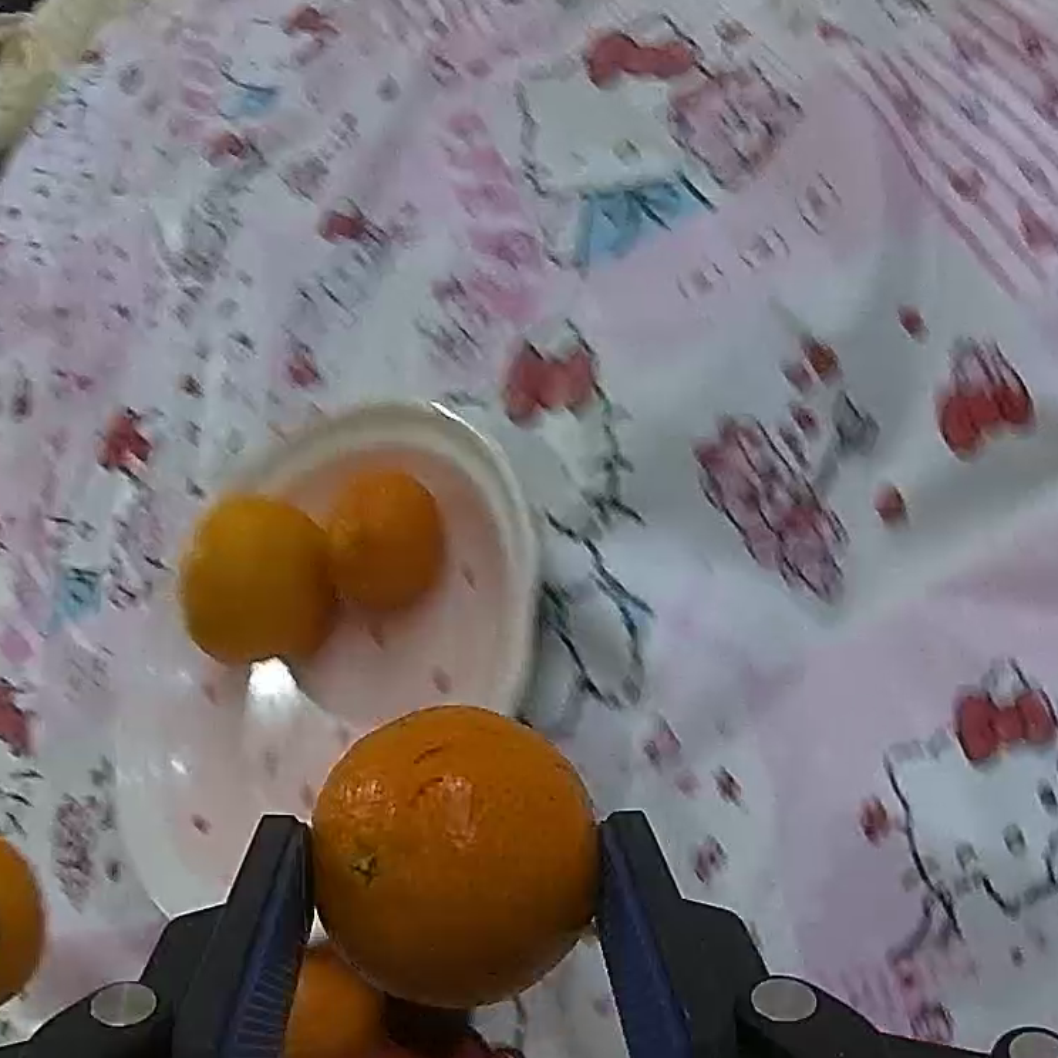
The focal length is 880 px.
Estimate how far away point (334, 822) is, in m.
0.12
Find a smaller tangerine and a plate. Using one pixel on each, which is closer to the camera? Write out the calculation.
Smaller tangerine: pixel (388, 539), depth ~ 28.3 cm
Plate: pixel (215, 745), depth ~ 33.5 cm
Comparison: 28.3 < 33.5
Closer to the camera: smaller tangerine
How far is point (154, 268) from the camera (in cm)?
52.1
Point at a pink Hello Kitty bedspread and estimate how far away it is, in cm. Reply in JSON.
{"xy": [997, 186], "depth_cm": 18.8}
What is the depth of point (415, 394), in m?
0.32
